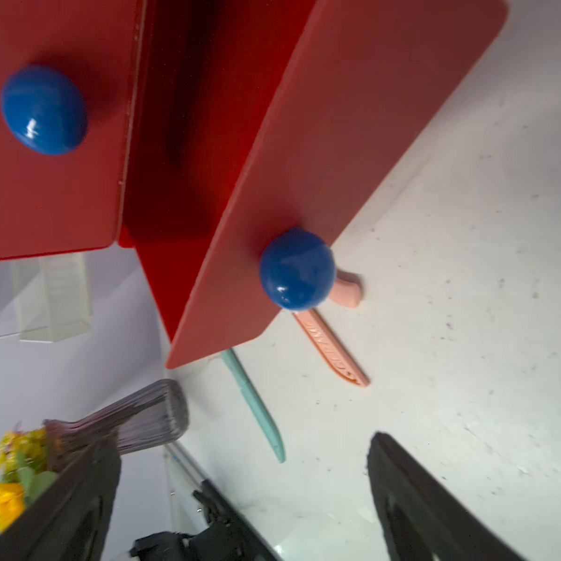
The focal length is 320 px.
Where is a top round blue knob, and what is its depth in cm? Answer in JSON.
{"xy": [43, 104], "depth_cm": 12.7}
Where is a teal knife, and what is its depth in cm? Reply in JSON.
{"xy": [258, 404], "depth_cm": 35.6}
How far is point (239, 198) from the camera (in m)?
0.100
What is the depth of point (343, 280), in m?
0.236
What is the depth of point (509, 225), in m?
0.155
